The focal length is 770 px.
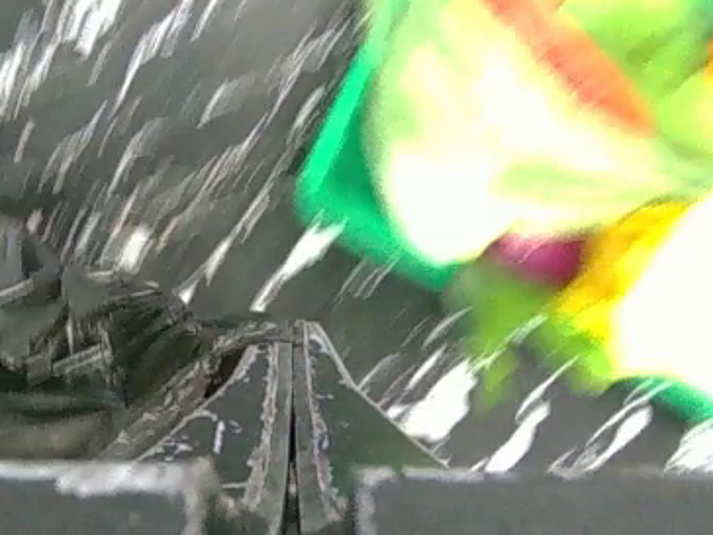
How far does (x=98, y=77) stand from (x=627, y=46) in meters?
0.308

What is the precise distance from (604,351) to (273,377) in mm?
340

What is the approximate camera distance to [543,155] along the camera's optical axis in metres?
0.396

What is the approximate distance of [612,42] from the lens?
45.9 cm

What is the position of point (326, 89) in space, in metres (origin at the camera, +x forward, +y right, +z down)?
(0.454, -0.019, -0.106)

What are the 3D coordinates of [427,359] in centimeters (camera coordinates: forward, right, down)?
(46.8, 4.2, 5.5)

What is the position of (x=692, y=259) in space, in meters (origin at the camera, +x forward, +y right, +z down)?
(0.385, 0.163, -0.004)

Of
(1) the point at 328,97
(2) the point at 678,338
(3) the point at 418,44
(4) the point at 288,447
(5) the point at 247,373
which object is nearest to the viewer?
(4) the point at 288,447

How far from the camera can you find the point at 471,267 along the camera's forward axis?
0.410 m

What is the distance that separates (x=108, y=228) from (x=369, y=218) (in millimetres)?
143

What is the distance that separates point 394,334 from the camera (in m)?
0.462

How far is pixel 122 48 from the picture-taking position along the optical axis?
1.373 ft

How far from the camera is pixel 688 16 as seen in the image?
45.5cm

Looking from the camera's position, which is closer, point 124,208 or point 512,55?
point 512,55

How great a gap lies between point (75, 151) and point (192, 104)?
2.78 inches

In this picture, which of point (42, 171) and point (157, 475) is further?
point (42, 171)

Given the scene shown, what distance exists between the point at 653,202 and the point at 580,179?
0.158 ft

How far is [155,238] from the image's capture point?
0.422 m

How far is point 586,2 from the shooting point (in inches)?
17.83

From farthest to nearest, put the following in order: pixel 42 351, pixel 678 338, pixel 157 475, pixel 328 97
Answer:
pixel 328 97, pixel 678 338, pixel 42 351, pixel 157 475

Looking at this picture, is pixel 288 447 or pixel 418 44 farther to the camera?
pixel 418 44

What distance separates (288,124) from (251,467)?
0.382 metres

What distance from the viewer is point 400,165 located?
1.319 ft
